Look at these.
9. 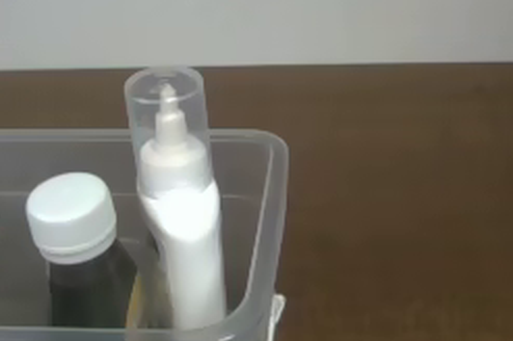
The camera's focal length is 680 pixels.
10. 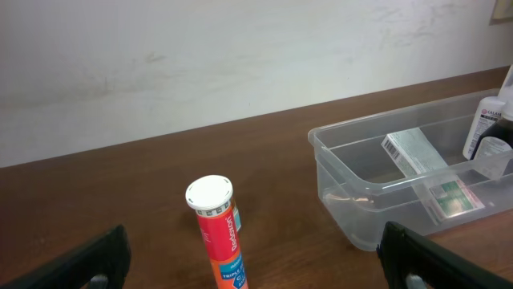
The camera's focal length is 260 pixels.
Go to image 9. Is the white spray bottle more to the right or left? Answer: Left.
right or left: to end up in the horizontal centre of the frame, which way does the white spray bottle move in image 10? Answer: Left.
